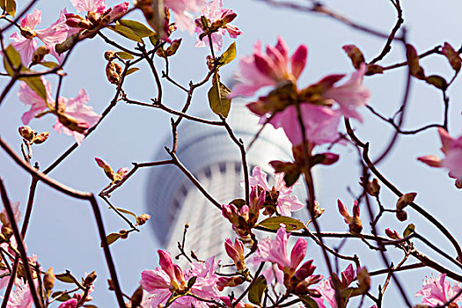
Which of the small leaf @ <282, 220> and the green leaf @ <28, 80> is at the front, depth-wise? The green leaf
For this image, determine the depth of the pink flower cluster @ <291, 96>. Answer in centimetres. 34.8 centimeters
